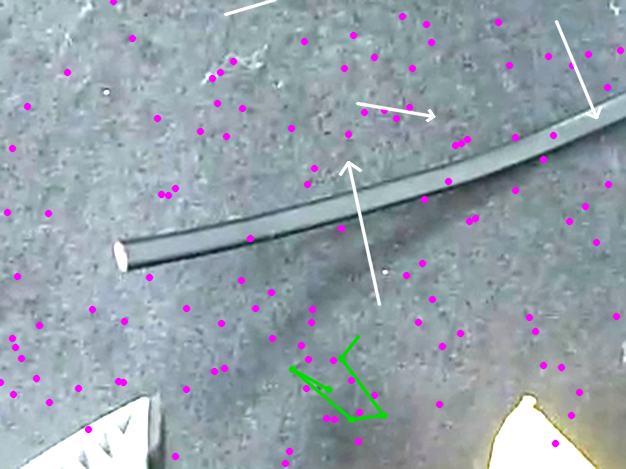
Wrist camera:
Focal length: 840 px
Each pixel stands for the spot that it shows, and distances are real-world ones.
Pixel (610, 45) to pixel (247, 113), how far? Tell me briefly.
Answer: The distance is about 7.5 cm.
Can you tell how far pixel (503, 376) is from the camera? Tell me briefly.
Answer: 16.2 cm from the camera.
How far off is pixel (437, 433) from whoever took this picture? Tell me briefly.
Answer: Close to 15.9 cm.
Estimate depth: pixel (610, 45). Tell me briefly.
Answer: I'd estimate 18.5 cm.
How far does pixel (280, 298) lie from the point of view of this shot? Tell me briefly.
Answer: Roughly 16.9 cm.
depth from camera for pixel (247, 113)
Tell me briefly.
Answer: Around 18.3 cm.
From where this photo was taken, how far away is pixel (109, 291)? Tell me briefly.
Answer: The depth is 17.1 cm.
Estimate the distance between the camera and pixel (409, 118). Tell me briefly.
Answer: Its depth is about 18.1 cm.
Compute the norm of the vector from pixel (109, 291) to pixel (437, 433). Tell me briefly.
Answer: Roughly 7.1 cm in a straight line.
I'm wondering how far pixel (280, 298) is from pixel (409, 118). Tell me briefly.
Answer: About 4.7 cm, straight-line.
